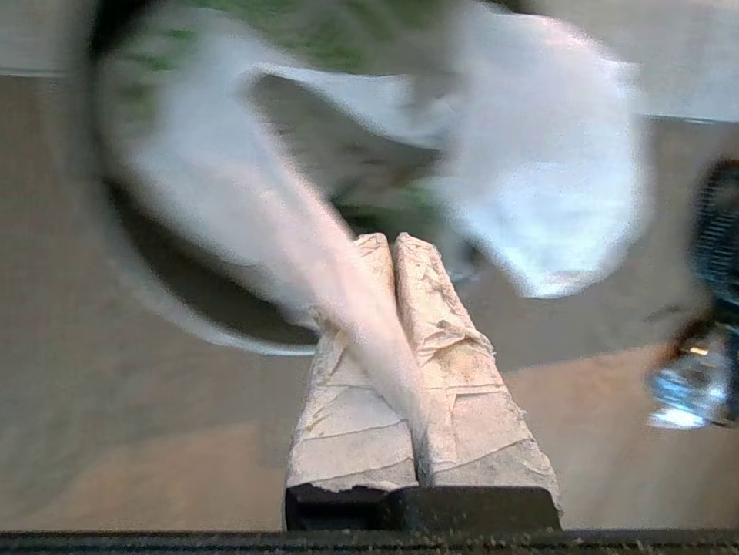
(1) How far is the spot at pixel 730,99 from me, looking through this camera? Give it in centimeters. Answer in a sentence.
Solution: The camera sees the spot at pixel 730,99 at a depth of 65.5 cm.
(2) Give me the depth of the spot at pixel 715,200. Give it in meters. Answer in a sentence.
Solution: From the viewpoint of this photo, the spot at pixel 715,200 is 0.697 m away.
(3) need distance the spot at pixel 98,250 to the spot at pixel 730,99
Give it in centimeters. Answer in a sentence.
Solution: The estimated distance from the spot at pixel 730,99 to the spot at pixel 98,250 is 77.4 cm.
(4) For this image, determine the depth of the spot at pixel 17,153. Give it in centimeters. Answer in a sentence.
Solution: The distance from the camera to the spot at pixel 17,153 is 40.0 cm.
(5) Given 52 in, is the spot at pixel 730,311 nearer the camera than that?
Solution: Yes.
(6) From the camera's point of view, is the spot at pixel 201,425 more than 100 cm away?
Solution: No.
